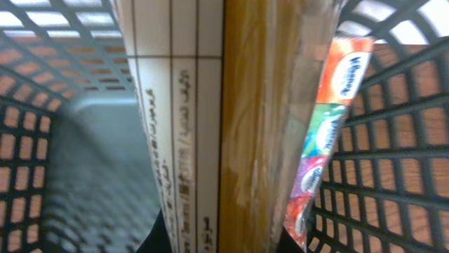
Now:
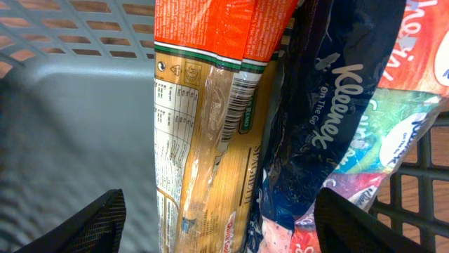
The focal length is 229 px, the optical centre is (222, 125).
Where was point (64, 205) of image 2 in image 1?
[99, 205]
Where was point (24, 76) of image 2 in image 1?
[68, 109]
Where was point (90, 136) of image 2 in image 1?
[118, 151]
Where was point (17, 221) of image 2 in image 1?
[65, 220]
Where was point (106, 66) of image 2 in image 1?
[128, 97]
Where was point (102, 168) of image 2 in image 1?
[128, 175]
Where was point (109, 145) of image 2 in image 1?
[133, 157]
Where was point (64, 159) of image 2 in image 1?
[98, 170]
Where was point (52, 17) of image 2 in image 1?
[96, 68]
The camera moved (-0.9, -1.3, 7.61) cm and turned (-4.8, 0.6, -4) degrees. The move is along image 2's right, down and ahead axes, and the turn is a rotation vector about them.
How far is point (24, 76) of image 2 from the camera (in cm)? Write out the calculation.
In image 1: (68, 109)
Lens distortion: small
With the camera's turn undone = (68, 109) rotated by (4.8, -0.6, 4) degrees = (65, 78)
Shift in x = 65 - 24 = 41 px
Pixels from centre = 65 - 222 = -157 px
Depth = (focal length * move right - pixels from centre * move ahead) / shift = (229 * (-0.9) - (-157) * 7.61) / 41 = (-206.1 - (-1194.77)) / 41 = 988.67 / 41 = 24.1 cm
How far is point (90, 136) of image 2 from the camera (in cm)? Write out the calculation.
In image 1: (118, 151)
Lens distortion: small
With the camera's turn undone = (118, 151) rotated by (4.8, -0.6, 4) degrees = (115, 124)
Shift in x = 115 - 90 = 25 px
Pixels from centre = 115 - 222 = -107 px
Depth = (focal length * move right - pixels from centre * move ahead) / shift = (229 * (-0.9) - (-107) * 7.61) / 25 = (-206.1 - (-814.27)) / 25 = 608.17 / 25 = 24.3 cm
